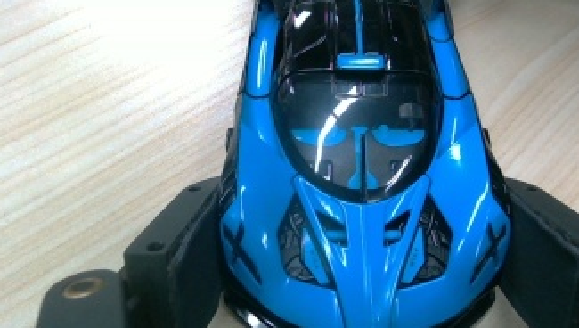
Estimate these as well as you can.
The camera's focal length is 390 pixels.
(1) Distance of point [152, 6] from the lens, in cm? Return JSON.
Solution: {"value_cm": 16.6}
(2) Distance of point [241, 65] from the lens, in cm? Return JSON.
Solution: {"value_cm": 14.5}
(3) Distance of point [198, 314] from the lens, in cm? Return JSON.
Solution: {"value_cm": 7.3}
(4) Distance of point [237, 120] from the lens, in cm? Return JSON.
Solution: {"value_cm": 9.2}
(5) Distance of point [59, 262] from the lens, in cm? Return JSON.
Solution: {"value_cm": 10.8}
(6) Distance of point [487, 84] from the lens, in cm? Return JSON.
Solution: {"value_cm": 13.5}
